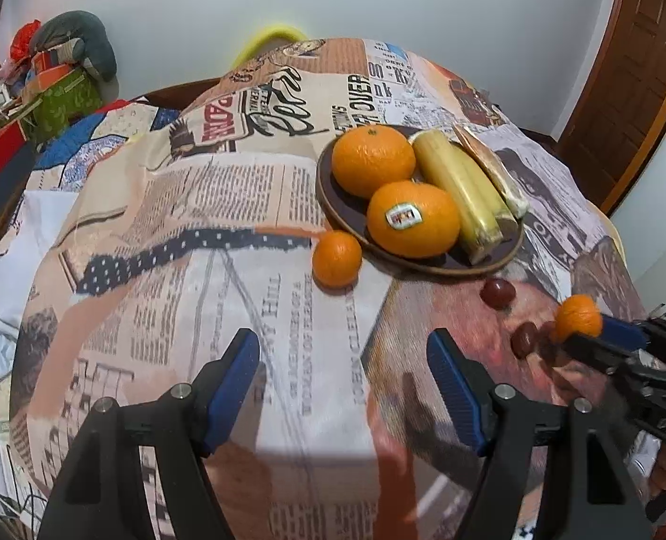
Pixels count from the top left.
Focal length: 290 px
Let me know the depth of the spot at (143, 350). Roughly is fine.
Maybe 14cm.

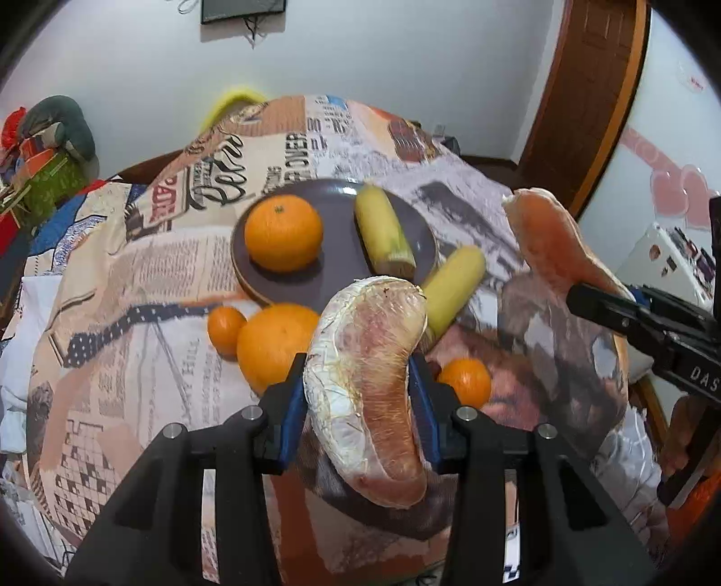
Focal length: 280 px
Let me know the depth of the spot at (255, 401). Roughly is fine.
Maybe 16cm.

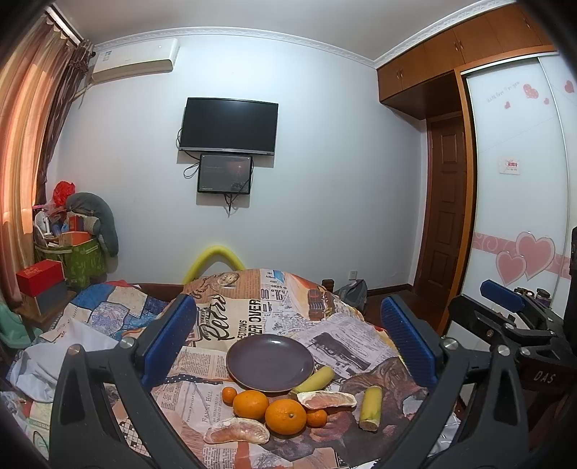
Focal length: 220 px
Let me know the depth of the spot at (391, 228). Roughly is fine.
Maybe 212cm.

